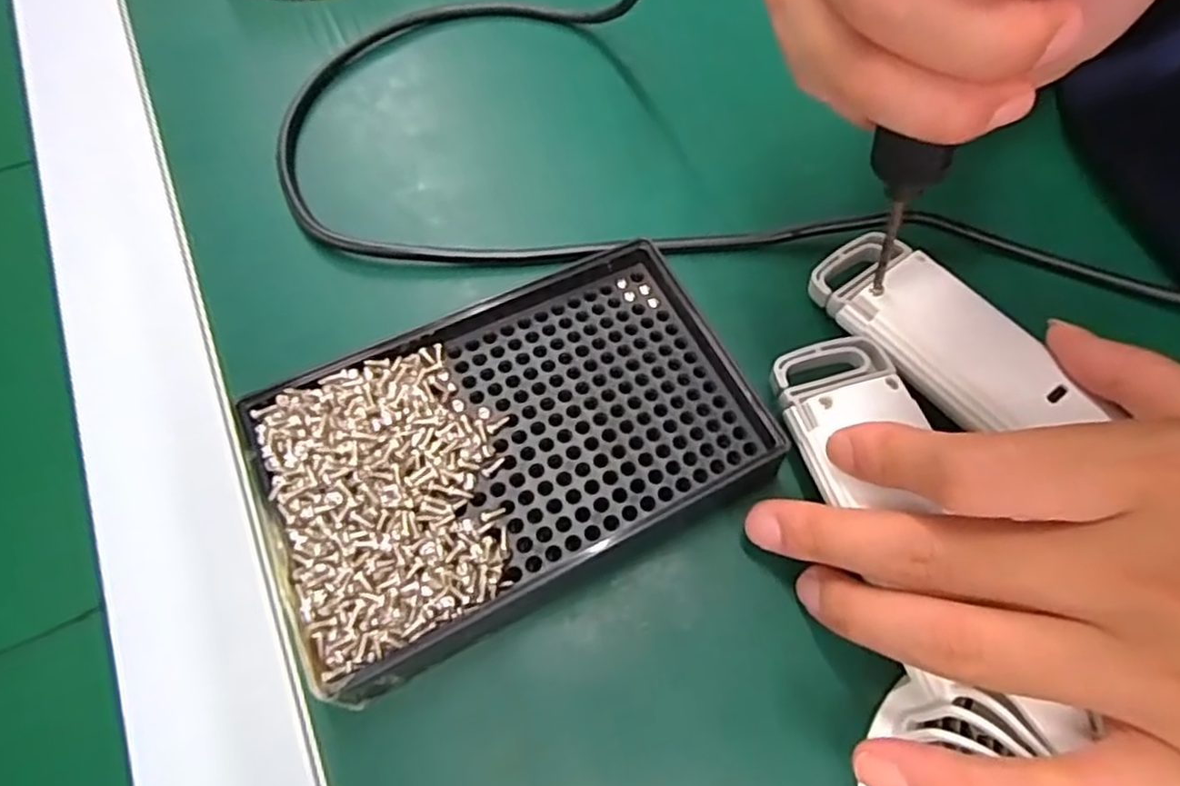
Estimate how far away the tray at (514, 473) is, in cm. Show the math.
Opposite edges: (292, 616), (751, 386)
Actual size ≈ 15.6 cm
Apparent size = √((751 − 292)² + (616 − 386)²) = 513 px
Focal length ≈ 700 px
Depth = focal length × actual size ÷ apparent size = 700 × 15.6 ÷ 513 = 21.3 cm
